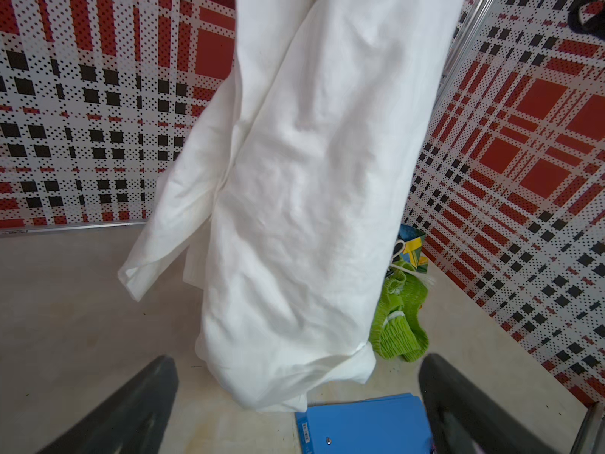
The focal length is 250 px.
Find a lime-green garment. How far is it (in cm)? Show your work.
Position in the image: (399, 338)
Edges: (396, 356), (410, 274)
Size in the image = √((410 − 396)² + (356 − 274)²) = 83 px
Actual size ≈ 15.2 cm
Depth = focal length × actual size / size in the image = 250 × 15.2 / 83 = 45.8 cm
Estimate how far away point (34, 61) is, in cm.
37.7
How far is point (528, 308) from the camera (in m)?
0.67
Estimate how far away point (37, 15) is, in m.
0.35
